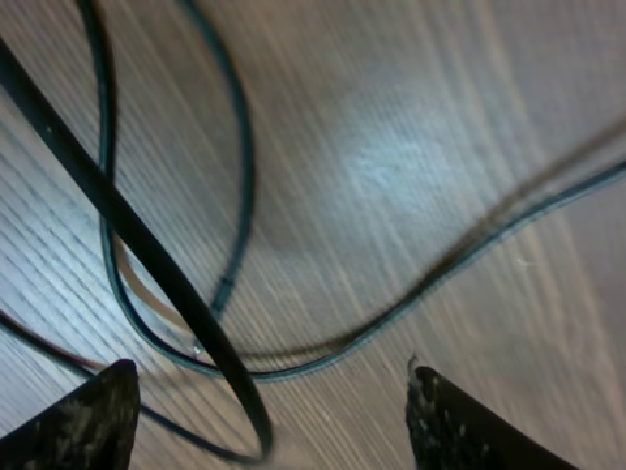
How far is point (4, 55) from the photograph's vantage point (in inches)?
5.64

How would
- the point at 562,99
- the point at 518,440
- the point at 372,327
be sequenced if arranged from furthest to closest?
the point at 372,327, the point at 562,99, the point at 518,440

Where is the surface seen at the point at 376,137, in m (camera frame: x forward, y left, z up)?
(0.168, -0.024, 0.038)

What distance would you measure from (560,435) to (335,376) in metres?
0.129

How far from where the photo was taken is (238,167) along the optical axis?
16.7cm

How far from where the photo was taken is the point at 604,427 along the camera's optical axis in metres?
0.236

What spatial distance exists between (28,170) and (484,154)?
18.2 cm

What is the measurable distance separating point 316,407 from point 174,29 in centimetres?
18.1

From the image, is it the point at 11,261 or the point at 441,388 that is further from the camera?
the point at 11,261

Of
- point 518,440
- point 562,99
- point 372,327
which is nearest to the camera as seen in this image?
point 518,440

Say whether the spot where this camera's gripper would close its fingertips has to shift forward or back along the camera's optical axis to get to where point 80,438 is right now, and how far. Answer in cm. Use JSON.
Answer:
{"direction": "back", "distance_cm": 2.9}

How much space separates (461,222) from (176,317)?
0.131 metres

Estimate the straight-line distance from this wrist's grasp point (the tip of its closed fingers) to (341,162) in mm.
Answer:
100

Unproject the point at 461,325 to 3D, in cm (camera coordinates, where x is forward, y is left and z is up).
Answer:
(20.4, -6.9, -4.2)

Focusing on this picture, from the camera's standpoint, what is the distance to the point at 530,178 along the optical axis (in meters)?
0.180

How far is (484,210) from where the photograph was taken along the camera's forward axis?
18.4cm

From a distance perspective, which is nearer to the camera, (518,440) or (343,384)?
(518,440)

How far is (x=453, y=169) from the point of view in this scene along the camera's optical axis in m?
0.176

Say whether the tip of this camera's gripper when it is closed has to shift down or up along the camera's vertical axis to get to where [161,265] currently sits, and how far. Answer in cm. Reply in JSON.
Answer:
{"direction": "up", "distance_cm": 2.1}

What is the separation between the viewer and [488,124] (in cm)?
17.1

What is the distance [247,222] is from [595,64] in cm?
14.6

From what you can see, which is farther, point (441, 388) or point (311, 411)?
point (311, 411)

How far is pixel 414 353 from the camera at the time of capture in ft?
0.678

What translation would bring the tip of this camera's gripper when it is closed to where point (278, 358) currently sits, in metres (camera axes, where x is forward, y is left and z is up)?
(0.106, 0.008, -0.025)

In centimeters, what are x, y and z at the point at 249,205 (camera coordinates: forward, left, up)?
(17.3, 2.6, 1.2)

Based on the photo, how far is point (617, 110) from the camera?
17.4 centimetres

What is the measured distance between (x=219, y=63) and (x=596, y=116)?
147 mm
